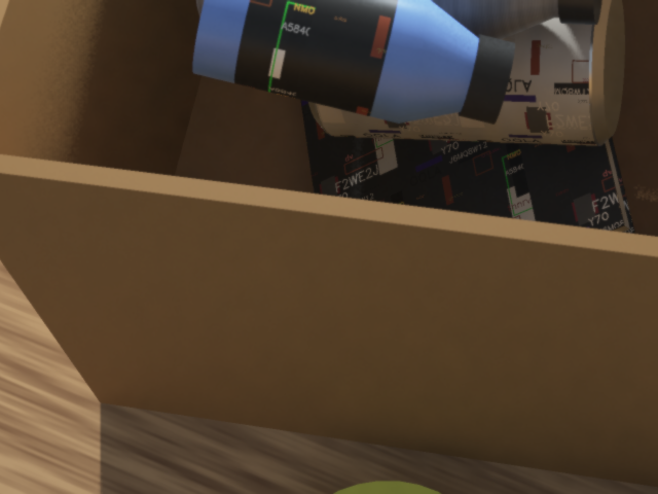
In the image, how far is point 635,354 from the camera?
531mm

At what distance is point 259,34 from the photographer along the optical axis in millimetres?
532

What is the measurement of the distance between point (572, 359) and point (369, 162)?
0.623ft

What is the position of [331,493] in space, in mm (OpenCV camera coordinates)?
(1, 106, 670)

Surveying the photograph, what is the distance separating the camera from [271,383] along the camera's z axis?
63.2 cm

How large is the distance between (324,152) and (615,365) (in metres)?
0.224

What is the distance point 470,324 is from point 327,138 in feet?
0.690

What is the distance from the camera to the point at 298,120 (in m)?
0.751

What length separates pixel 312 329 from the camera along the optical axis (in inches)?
22.44

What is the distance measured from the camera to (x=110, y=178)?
0.495 meters

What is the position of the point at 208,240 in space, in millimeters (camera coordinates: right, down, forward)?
(-40, -2, 516)

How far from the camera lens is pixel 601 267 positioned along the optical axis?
1.559 ft

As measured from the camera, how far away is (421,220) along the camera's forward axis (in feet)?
1.561

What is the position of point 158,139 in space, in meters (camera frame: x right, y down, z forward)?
(-0.078, -0.049, 0.714)

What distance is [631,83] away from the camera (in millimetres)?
739

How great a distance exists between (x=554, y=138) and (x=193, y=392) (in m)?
0.187

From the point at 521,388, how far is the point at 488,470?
0.311ft

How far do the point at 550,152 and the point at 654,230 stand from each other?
84 mm
